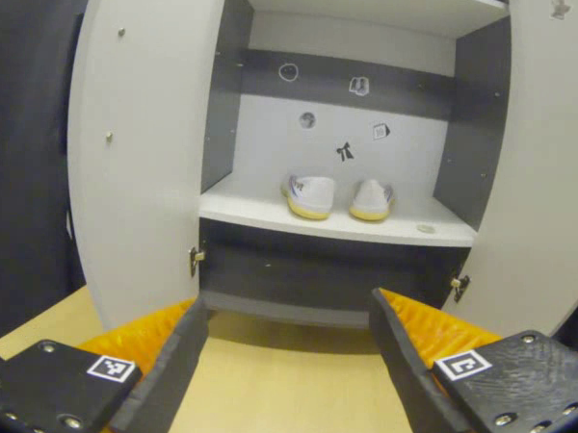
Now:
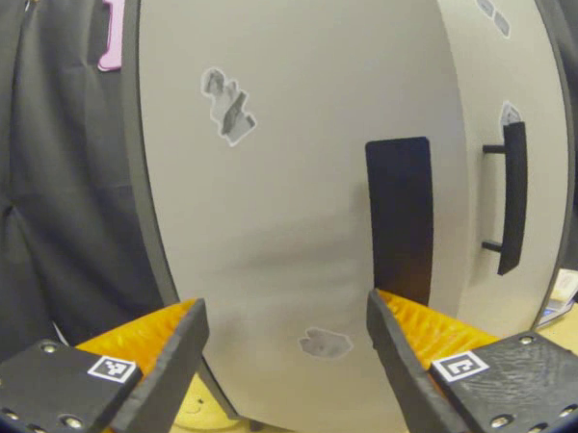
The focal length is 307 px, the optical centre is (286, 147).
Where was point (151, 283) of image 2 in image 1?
hidden
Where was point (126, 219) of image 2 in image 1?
hidden
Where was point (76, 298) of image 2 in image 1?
hidden
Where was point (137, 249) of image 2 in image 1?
hidden
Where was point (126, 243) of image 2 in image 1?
hidden
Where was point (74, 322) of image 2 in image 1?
hidden
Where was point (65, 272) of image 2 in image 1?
hidden
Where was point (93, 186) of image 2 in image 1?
hidden
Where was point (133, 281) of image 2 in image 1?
hidden
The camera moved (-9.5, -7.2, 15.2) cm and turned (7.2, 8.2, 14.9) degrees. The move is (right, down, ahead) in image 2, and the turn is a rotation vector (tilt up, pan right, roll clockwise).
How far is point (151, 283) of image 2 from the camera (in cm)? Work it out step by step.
Match in image 1: hidden, so can't triangulate
Depth by eye ≈ 79.3 cm
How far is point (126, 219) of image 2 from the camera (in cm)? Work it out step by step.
Match in image 1: hidden, so can't triangulate
Depth by eye ≈ 79.5 cm
